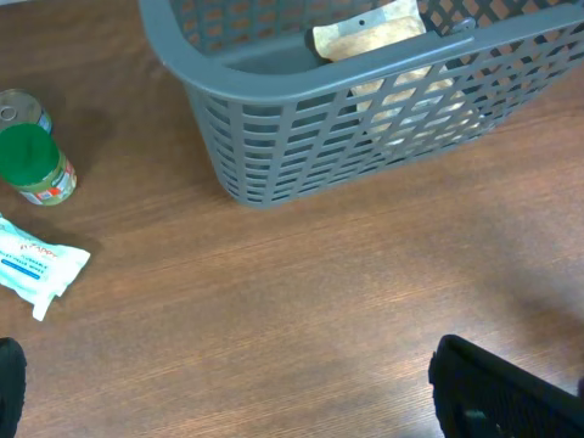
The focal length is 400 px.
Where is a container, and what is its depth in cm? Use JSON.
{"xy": [28, 162], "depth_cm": 41.4}
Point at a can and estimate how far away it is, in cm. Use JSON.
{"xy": [12, 108], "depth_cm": 49.3}
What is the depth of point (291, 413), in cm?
40.1
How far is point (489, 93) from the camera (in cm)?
35.1
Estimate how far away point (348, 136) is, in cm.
37.3
